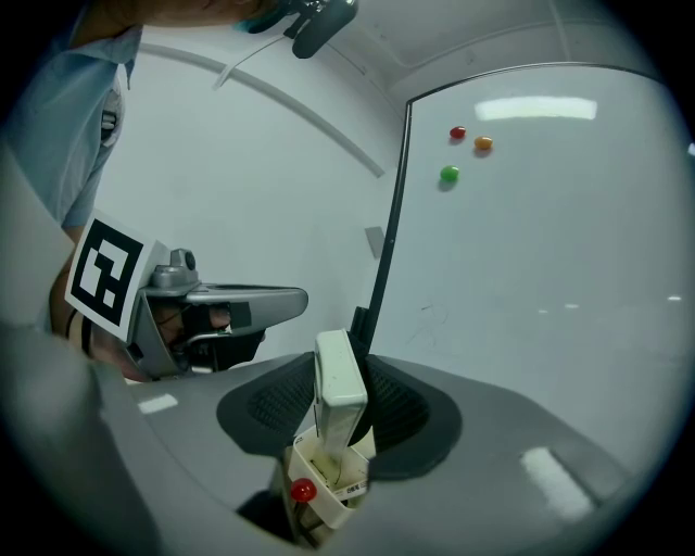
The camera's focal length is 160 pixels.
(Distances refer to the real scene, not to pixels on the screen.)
The spot at (x=404, y=143) to the spot at (x=479, y=190), how far?
roughly 213mm
The spot at (x=319, y=317) to the spot at (x=422, y=197), how far?
roughly 820mm
The spot at (x=400, y=283) to the spot at (x=232, y=189), how far?
roughly 807mm
Estimate depth: the spot at (x=232, y=189).
roughly 605mm
